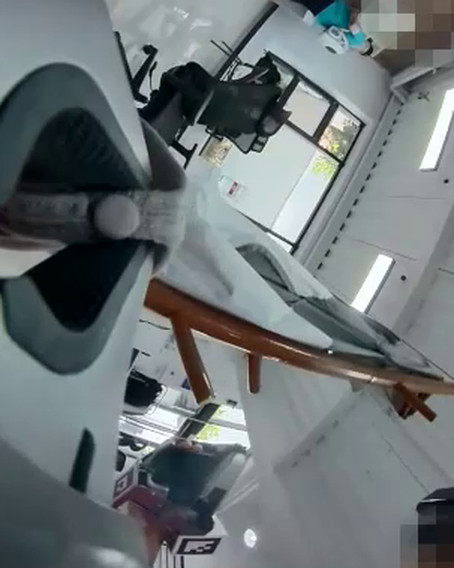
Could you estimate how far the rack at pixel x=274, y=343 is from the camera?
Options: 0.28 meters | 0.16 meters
0.28 meters

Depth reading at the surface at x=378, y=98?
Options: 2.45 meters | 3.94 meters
2.45 meters

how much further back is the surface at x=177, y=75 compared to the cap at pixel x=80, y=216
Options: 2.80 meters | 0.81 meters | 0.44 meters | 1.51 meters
0.81 meters

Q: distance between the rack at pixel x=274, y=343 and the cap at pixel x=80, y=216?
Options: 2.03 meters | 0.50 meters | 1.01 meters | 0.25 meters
0.25 meters

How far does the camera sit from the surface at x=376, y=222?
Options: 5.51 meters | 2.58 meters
2.58 meters

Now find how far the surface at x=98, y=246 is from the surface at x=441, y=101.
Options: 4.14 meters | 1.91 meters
4.14 meters

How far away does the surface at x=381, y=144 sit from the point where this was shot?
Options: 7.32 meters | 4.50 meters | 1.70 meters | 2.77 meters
2.77 meters

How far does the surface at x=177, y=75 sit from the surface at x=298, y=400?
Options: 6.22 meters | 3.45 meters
3.45 meters

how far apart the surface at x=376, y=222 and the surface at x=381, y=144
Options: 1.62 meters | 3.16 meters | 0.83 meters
1.62 meters

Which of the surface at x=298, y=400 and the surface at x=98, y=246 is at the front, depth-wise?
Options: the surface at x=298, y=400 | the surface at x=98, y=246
the surface at x=98, y=246

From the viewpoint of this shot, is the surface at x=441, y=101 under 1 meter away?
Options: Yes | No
No

